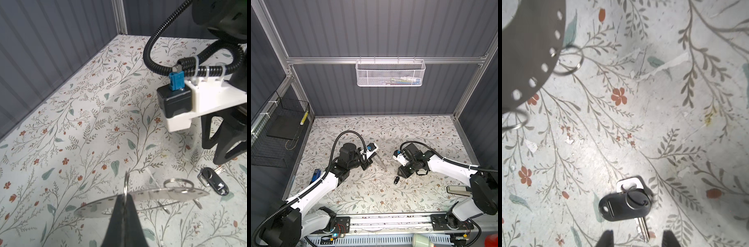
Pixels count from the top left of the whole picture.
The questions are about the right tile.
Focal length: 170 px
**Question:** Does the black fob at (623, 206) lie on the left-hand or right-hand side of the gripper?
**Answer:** Looks like left.

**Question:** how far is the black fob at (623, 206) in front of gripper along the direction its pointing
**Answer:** Around 4 centimeters to go.

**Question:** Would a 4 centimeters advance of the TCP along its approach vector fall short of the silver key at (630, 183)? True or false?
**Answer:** True

